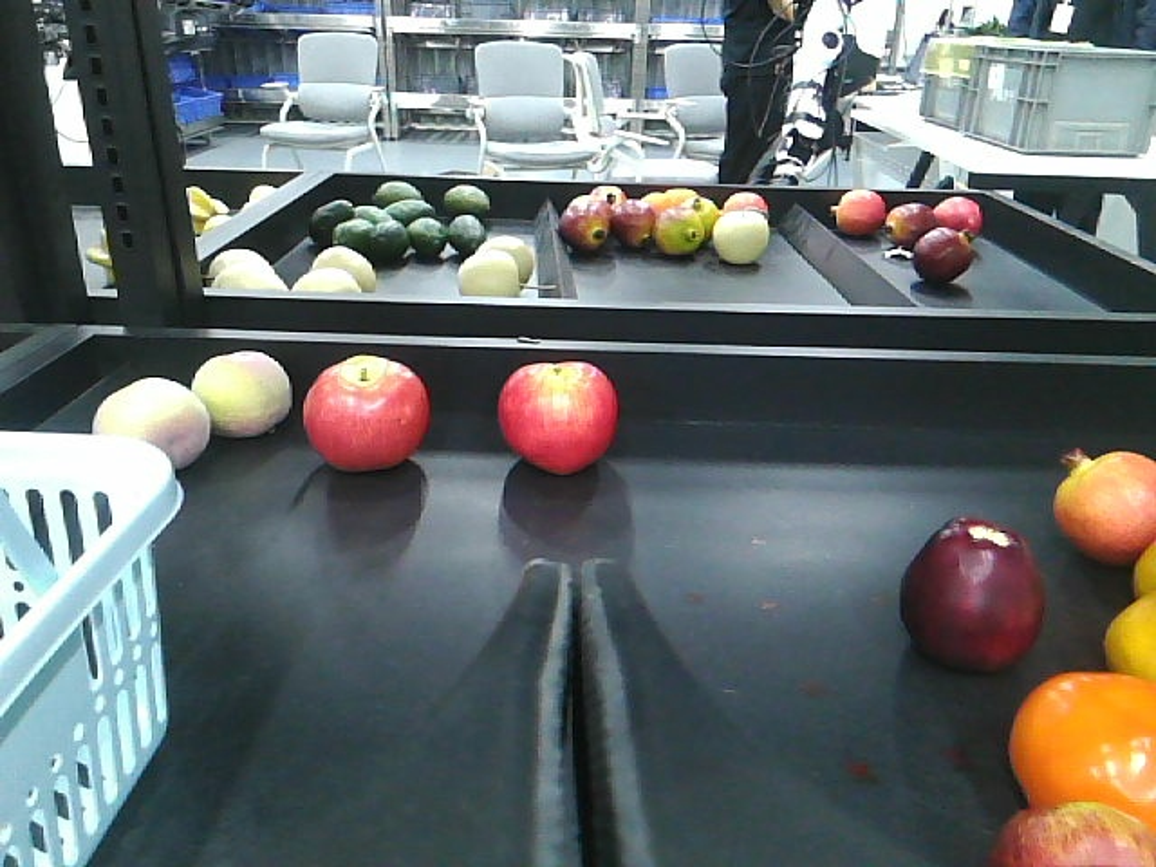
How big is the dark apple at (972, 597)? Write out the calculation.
Real span ≈ 8.6 cm
Edges: (972, 517), (972, 669)
Apparent span = 669 − 517 = 152 px
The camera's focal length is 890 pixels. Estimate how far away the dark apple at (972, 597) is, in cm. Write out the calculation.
Depth = focal length × real span ÷ apparent span = 890 × 8.6 ÷ 152 = 50.4 cm
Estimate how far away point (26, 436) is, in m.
0.437
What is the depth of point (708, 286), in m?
1.253
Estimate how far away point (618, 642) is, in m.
0.093
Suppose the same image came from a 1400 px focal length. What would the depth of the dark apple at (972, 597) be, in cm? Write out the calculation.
Depth = focal length × real span ÷ apparent span = 1400 × 8.6 ÷ 152 = 79.2 cm
